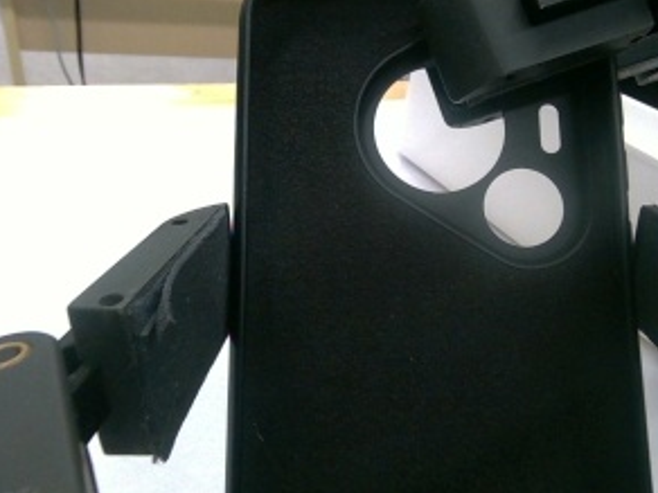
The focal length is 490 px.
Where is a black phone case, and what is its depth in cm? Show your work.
Position in the image: (436, 345)
Opposite edges: (235, 228), (627, 228)
Span in the image = 627 − 235 = 392 px
Physical span ≈ 7.1 cm
Depth = focal length × physical span ÷ span in the image = 490 × 7.1 ÷ 392 = 8.9 cm
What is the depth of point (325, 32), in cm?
9.3
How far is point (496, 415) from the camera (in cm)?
8.3
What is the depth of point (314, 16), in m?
0.093
